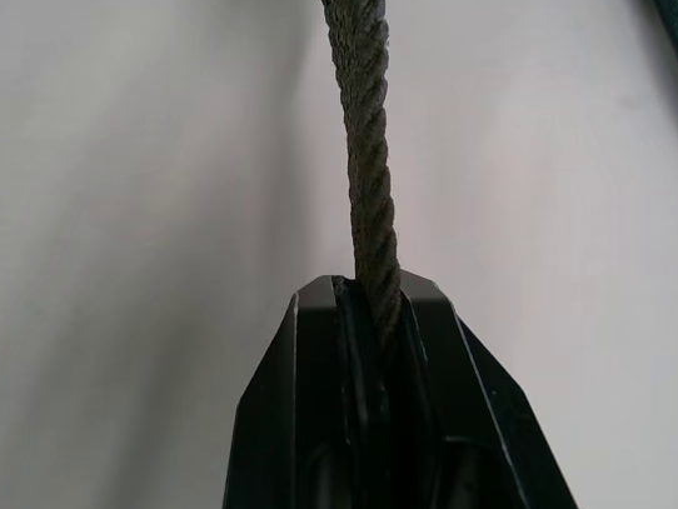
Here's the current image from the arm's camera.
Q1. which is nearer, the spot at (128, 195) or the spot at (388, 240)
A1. the spot at (388, 240)

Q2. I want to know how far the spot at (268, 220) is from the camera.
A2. 13.5 centimetres

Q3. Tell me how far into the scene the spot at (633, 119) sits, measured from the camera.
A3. 17.4 centimetres

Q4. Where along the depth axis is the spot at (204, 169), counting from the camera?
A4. 13.9 centimetres

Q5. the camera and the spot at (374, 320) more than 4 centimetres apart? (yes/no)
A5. yes

